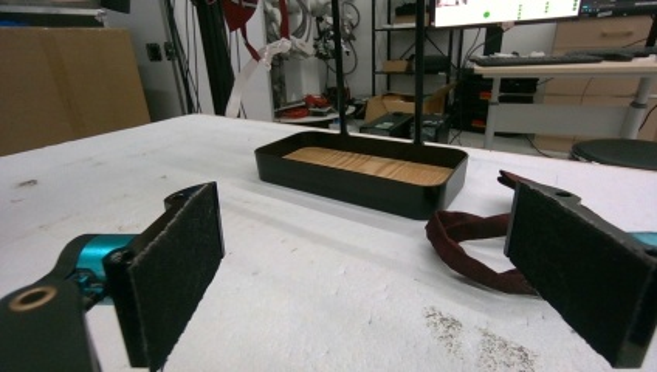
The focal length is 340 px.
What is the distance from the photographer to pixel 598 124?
5.136ft

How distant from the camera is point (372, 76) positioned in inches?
124.30

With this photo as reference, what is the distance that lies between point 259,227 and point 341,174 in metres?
0.08

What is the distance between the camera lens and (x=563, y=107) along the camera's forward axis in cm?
158.6

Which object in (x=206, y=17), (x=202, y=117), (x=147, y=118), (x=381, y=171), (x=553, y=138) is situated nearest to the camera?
(x=381, y=171)

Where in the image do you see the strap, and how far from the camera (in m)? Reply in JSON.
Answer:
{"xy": [451, 250], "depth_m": 0.197}

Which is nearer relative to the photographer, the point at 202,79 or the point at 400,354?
the point at 400,354

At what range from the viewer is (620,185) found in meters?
0.30

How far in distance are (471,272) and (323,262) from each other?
0.09m

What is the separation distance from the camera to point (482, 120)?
8.792 feet

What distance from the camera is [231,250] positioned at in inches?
9.44

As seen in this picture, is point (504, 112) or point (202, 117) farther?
point (504, 112)

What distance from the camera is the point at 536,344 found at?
6.13 inches

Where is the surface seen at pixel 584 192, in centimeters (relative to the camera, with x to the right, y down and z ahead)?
(22.6, 0.7, 29.4)

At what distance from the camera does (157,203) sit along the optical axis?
1.041 ft

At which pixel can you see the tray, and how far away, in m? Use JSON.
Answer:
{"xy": [364, 175], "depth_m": 0.277}

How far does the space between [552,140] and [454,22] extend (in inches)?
54.86

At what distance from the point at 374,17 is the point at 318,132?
9.834ft

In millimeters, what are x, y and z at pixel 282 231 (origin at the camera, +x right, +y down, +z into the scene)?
(-35, 36, 260)
